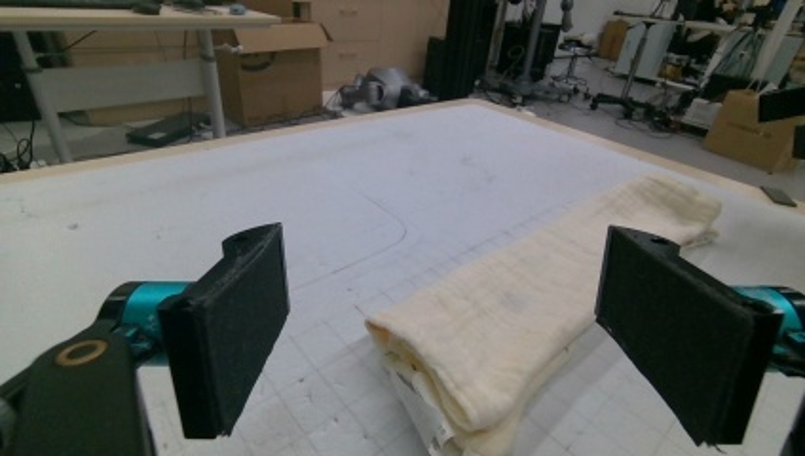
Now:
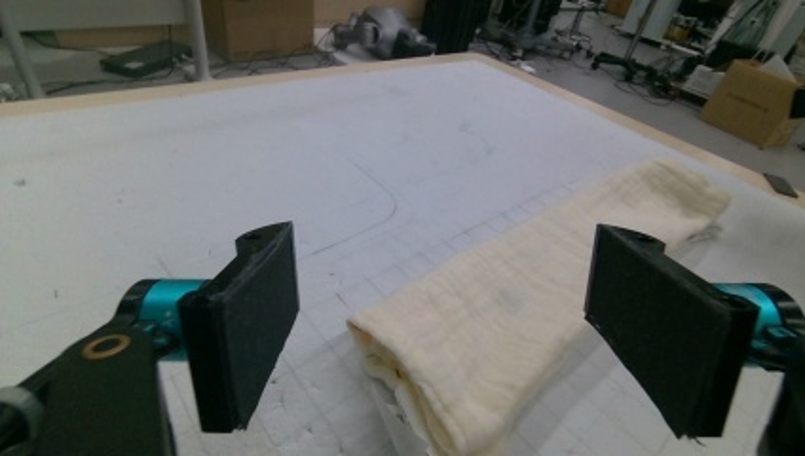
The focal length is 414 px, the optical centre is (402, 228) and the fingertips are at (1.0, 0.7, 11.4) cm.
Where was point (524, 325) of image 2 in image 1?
[529, 321]
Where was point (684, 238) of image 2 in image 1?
[680, 243]
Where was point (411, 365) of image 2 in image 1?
[424, 352]
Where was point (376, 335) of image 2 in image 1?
[392, 329]
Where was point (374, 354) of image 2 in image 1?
[392, 351]
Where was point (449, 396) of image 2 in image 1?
[460, 377]
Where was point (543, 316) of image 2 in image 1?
[547, 312]
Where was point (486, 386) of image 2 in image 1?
[496, 373]
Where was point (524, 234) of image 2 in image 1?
[526, 245]
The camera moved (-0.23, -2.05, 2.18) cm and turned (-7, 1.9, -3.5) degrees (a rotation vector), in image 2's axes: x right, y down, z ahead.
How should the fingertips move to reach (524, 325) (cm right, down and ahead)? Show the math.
Match in image 1: (529, 321)
Lens distortion: small
With the camera's turn undone = (529, 321) rotated by (7, -1.9, 3.5) degrees = (507, 275)
Parallax in y = 275 − 325 = -50 px
Pixels from centre = 275 − 228 = 47 px
Depth = (focal length × move down − pixels from centre × move ahead) / parallax = (414 × (-2.05) − 47 × 2.18) / (-50) = (-848.7 − 102.46) / (-50) = -951.16 / (-50) = 19.0 cm
Right of the camera = (x − centre x) × depth / focal length = (524 − 402) × 19.0 / 414 = 5.6 cm
Down from the camera = (y − centre y) × depth / focal length = (325 − 228) × 19.0 / 414 = 4.5 cm
Offset = (right, down, depth) − fingertips = (5.6, 4.5, 19.0) − (1.0, 0.7, 11.4) = (4.6, 3.8, 7.6) cm
If I closed now, would that point be between the fingertips? no
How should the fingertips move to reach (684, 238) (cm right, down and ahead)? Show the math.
Match in image 1: (680, 243)
Lens distortion: small
With the camera's turn undone = (680, 243) rotated by (7, -1.9, 3.5) degrees = (661, 209)
Parallax in y = 209 − 238 = -29 px
Pixels from centre = 209 − 228 = -19 px
Depth = (focal length × move down − pixels from centre × move ahead) / parallax = (414 × (-2.05) − (-19) × 2.18) / (-29) = (-848.7 − (-41.42)) / (-29) = -807.28 / (-29) = 27.8 cm
Right of the camera ≈ 19.1 cm
Down from the camera ≈ 0.7 cm
Offset = (right, down, depth) − fingertips = (19.1, 0.7, 27.8) − (1.0, 0.7, 11.4) = (18.1, 0.0, 16.4) cm
If I closed now, would that point be between the fingertips? no
